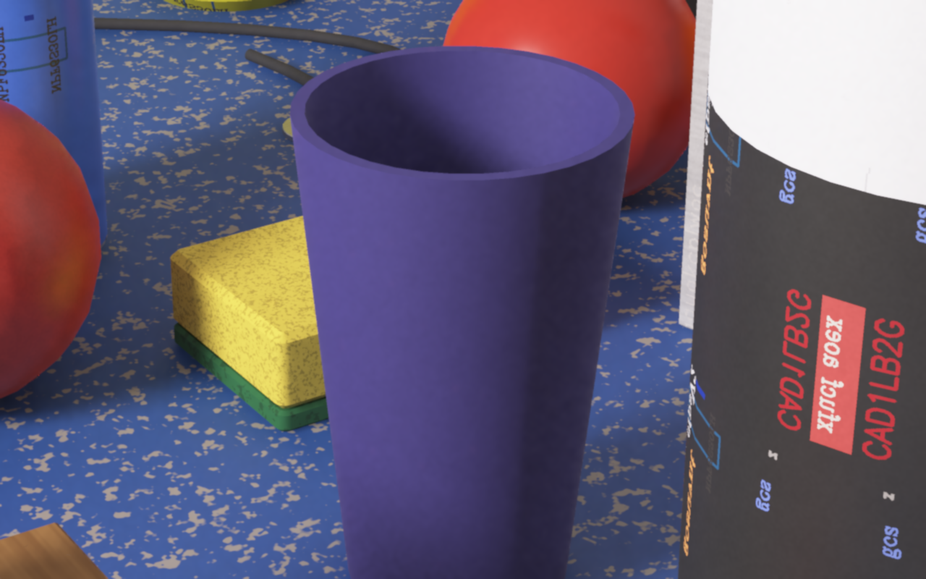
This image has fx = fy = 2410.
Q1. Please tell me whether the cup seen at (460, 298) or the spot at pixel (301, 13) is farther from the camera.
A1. spot at pixel (301, 13)

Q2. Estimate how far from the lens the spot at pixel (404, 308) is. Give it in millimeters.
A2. 482

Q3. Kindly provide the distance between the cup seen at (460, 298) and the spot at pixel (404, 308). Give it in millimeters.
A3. 12

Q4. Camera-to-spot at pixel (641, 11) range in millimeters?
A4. 678

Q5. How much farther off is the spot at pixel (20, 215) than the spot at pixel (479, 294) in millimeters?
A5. 91

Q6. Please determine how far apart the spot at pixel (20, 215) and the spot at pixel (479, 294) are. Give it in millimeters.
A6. 142

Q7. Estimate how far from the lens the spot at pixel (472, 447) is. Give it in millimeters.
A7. 498

